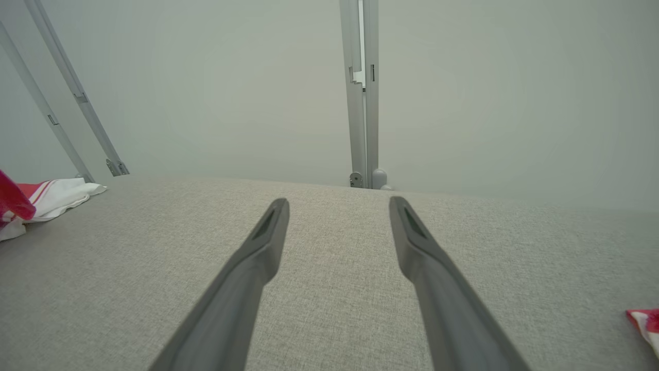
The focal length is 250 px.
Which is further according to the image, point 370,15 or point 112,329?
point 370,15

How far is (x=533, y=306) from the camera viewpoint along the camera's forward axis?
19.2 centimetres

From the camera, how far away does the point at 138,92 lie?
0.80 metres

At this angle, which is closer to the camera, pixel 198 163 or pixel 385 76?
pixel 385 76

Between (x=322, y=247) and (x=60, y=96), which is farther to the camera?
(x=60, y=96)

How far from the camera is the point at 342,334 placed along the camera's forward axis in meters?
0.19

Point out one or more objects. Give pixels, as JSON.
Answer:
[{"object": "small red-and-white scrap", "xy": [646, 323]}]

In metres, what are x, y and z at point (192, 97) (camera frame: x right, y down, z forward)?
(-0.398, -0.257, 0.742)

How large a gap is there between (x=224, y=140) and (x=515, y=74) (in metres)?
0.75

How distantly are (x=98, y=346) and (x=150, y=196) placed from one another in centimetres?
27.3

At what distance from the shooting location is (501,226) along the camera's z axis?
0.911ft

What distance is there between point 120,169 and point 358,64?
41.23 inches

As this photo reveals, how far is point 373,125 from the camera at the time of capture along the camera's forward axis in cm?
62.7

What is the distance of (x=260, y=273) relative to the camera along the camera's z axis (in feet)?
0.25

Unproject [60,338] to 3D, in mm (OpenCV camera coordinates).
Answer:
(-234, 135, 208)

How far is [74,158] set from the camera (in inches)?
34.62

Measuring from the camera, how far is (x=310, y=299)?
21.7 cm

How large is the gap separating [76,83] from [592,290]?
1.36 meters
